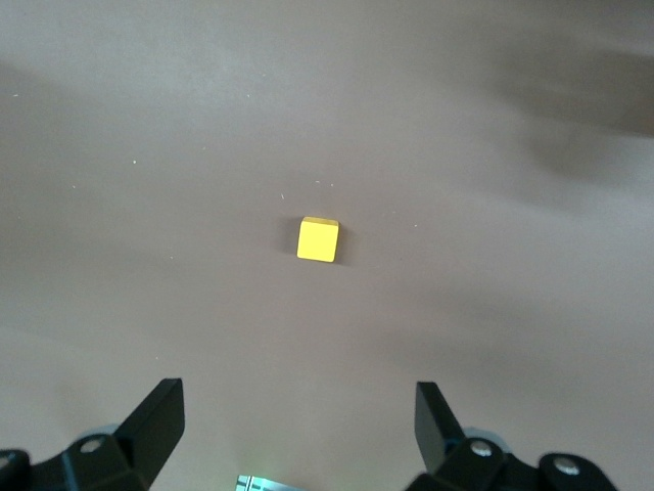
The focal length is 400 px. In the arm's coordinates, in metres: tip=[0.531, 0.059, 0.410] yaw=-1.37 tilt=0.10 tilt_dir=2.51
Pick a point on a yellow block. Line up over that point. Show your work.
Yellow block: pixel (319, 232)
Where the gripper would land: (339, 236)
Gap right in the image ≈ -0.025 m
Gap up in the image ≈ 0.013 m
Image right, in the arm's axes = (cos(yaw), sin(yaw)) = (cos(-1.37), sin(-1.37)) = (0.199, -0.980)
Image up, in the arm's axes = (-sin(yaw), cos(yaw)) = (0.980, 0.199)
Move = gap right · image right + gap up · image up = -0.025 · (0.199, -0.980) + 0.013 · (0.980, 0.199) = (0.008, 0.027) m
New position = tip + move = (0.531, 0.059) + (0.008, 0.027) = (0.539, 0.086) m
Distance to move = √(0.008² + 0.027²) = 0.028 m
Lined up before moving (within 0.02 m)? 0.028 ≥ 0.02, so no
